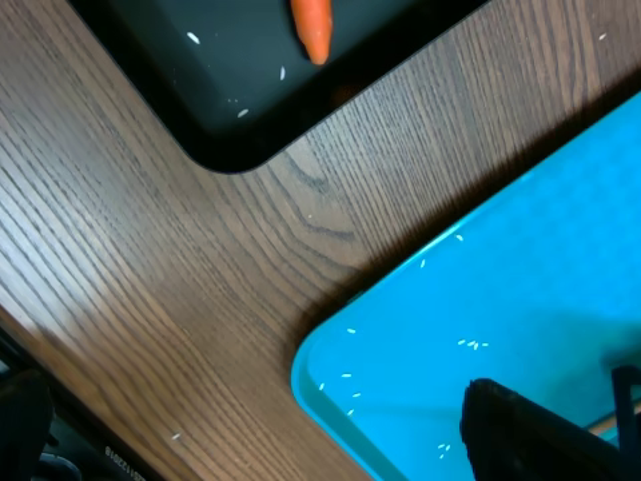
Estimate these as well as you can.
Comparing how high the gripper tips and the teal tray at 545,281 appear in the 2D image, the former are lower.
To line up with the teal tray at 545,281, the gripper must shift right.
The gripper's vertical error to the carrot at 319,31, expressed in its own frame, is 7.2 cm up.
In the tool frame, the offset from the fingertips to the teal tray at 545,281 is 19.3 cm right, 7.8 cm down and 17.7 cm forward.
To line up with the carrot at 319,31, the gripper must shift right.
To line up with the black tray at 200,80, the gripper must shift left.
